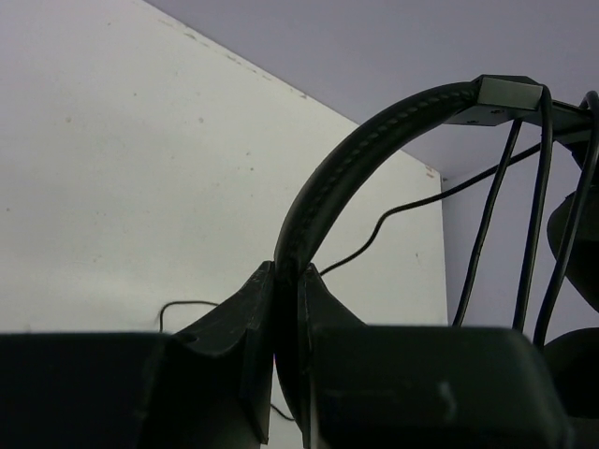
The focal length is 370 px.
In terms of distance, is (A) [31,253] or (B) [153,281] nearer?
(A) [31,253]

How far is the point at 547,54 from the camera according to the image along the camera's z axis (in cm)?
58.8

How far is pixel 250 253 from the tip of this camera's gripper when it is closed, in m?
0.42

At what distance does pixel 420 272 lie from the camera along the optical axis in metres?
0.80

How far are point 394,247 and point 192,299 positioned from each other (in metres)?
0.45

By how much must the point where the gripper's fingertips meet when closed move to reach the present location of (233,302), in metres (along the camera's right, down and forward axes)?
(-0.013, 0.004, -0.050)

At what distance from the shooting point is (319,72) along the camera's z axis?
0.67m

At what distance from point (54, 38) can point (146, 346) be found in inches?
23.07

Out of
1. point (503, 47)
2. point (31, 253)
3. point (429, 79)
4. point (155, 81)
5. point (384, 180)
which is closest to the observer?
point (31, 253)

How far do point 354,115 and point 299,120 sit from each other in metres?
0.14

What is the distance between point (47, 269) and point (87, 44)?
1.008 feet

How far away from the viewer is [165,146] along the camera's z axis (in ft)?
1.70

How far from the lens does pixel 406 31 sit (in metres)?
0.57

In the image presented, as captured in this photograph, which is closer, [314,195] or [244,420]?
[244,420]

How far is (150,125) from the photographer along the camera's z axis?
1.684ft

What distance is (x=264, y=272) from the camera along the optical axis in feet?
0.42

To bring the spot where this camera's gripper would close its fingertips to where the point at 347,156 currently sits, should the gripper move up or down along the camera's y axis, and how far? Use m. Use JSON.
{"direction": "up", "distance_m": 0.040}

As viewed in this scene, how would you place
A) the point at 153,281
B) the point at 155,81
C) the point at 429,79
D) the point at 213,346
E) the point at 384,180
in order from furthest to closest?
the point at 384,180 → the point at 429,79 → the point at 155,81 → the point at 153,281 → the point at 213,346

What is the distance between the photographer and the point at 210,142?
0.56 meters

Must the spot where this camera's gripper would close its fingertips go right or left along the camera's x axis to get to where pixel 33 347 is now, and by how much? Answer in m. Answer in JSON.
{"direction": "left", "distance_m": 0.019}

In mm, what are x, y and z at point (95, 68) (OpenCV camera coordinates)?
(-278, -217, 487)

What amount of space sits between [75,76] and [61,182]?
0.15 metres

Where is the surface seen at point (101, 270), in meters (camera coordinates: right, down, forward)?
(-0.239, 0.049, 0.433)

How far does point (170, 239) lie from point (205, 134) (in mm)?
179

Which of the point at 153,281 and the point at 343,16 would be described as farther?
the point at 343,16

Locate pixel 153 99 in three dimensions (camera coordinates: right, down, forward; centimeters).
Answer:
(-21.5, -18.8, 52.7)

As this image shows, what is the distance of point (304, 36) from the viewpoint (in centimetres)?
59.7
